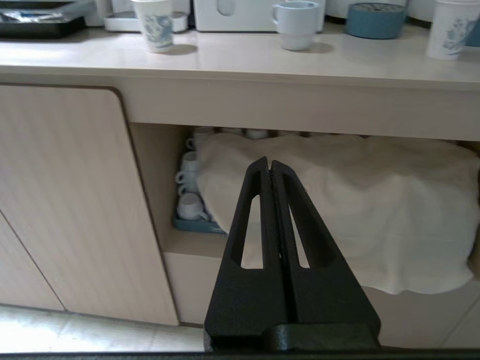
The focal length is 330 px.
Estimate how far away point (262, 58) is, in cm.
59.4
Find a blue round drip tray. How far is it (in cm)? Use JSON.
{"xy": [373, 19], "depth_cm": 67.0}
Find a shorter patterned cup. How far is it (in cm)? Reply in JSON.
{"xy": [155, 25], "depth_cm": 59.0}
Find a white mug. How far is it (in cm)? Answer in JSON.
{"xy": [293, 25], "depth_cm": 59.3}
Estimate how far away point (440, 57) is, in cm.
57.7
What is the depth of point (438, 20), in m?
0.549
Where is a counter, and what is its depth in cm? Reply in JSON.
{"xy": [241, 60], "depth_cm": 58.4}
